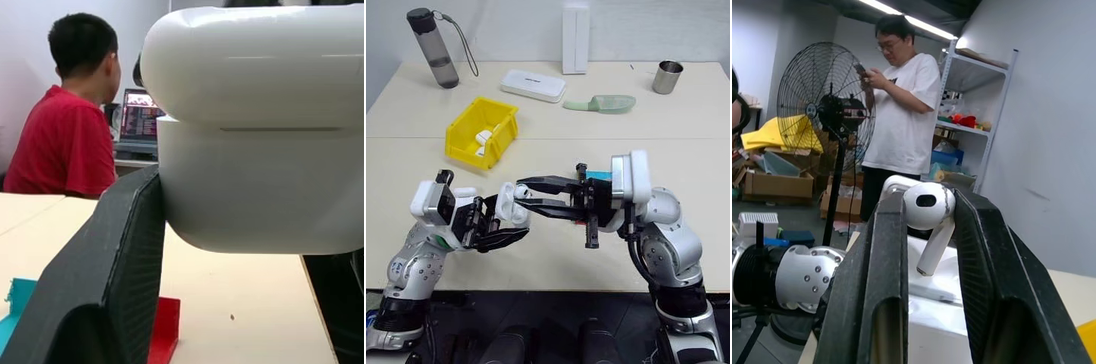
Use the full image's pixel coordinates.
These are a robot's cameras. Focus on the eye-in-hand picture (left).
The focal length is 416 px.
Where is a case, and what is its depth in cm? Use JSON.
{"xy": [283, 144], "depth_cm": 8.4}
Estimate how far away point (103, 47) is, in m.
0.994
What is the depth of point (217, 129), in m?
0.084
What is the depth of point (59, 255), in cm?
6.4
